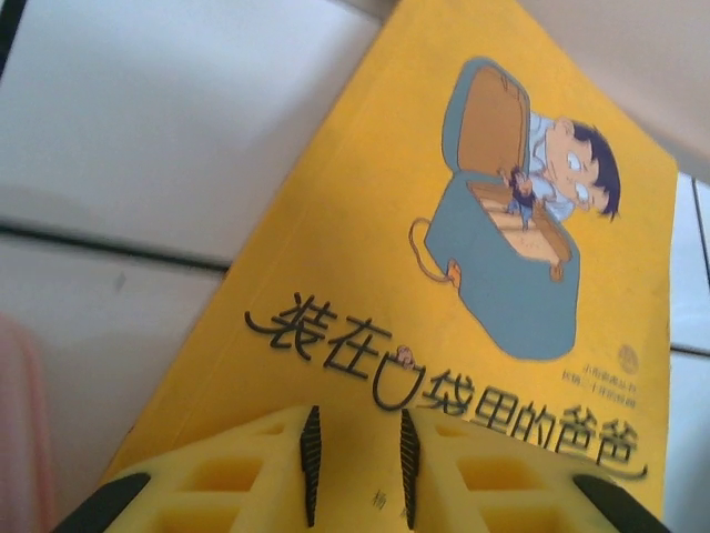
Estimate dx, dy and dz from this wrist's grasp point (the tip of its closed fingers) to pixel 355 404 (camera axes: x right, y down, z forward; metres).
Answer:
(-0.001, 0.000, 0.016)

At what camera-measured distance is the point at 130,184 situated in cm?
10.3

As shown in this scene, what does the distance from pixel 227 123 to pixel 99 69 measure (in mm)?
32

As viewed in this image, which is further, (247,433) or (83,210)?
(83,210)

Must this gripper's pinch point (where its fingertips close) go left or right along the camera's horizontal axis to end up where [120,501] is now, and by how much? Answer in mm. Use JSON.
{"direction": "left", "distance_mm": 32}

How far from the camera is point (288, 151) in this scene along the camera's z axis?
0.408 ft

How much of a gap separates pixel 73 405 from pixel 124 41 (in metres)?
0.09

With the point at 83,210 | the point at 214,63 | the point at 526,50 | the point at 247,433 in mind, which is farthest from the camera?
the point at 526,50

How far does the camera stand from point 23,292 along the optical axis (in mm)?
89

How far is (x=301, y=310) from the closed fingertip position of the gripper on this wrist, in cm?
3.3

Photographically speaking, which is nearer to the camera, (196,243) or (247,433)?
(247,433)

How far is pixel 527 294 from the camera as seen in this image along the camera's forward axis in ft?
0.48

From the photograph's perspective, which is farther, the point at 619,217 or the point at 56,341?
the point at 619,217

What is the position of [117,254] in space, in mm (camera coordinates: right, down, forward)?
(-53, -3, 98)

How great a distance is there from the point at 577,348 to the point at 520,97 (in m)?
0.09

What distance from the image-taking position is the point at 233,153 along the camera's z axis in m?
0.12

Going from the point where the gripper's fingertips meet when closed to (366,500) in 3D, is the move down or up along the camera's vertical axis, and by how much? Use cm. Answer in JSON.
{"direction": "down", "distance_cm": 2.1}

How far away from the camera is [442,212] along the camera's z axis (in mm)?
137

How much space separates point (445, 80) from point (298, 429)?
0.12 m

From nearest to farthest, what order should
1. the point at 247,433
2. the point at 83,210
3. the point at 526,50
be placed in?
the point at 247,433
the point at 83,210
the point at 526,50

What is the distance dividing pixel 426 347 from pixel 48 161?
103 millimetres

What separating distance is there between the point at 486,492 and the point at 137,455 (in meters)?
0.07

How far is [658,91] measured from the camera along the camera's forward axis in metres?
0.22

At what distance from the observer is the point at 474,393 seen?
127 millimetres

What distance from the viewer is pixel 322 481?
0.331 feet

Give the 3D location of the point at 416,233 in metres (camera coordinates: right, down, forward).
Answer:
(0.019, -0.011, 0.131)

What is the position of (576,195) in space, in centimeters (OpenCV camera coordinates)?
(8.6, -2.8, 16.9)
